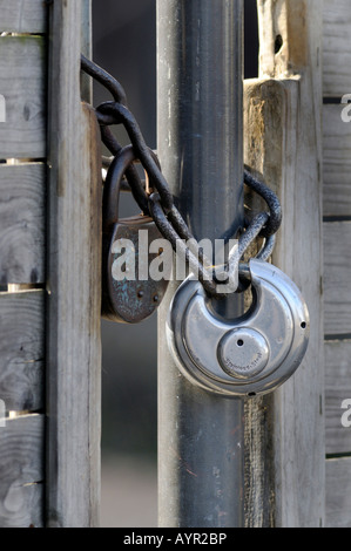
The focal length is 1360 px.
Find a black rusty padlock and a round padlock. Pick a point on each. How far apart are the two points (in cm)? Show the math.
Black rusty padlock: at (128, 253), depth ≈ 69.8 cm
Round padlock: at (242, 338), depth ≈ 67.1 cm
Difference across the image ≈ 7.1 cm
Depth difference = 69.8 - 67.1 = 2.7 cm
Distance = √(difference across the image² + depth difference²) = √(7.1² + 2.7²) = 7.6 cm
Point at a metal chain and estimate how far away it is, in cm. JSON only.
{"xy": [163, 194], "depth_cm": 67.9}
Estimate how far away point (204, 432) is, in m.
0.688
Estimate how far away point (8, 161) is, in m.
0.683
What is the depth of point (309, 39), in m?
0.784
